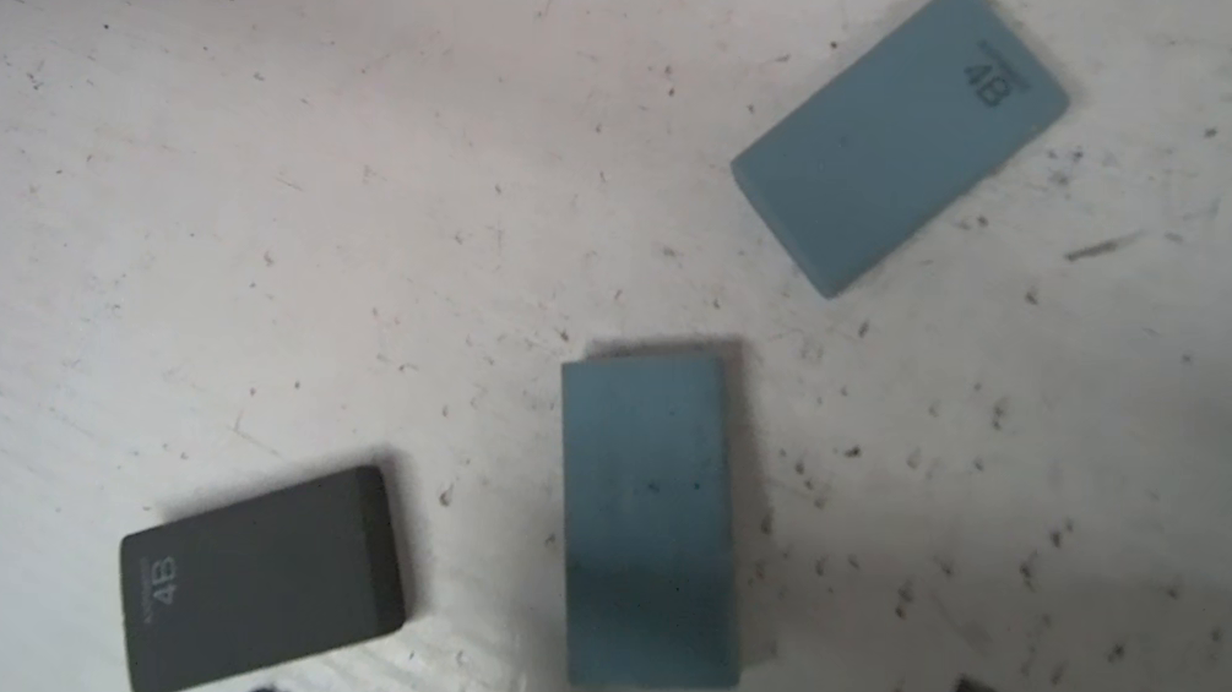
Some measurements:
* **width (the blue eraser located at column 949, row 98):** 1.0 inches
* **distance camera to the blue eraser located at column 949, row 98:** 4.9 inches
* **the blue eraser located at column 949, row 98 maximum length:** 1.8 inches
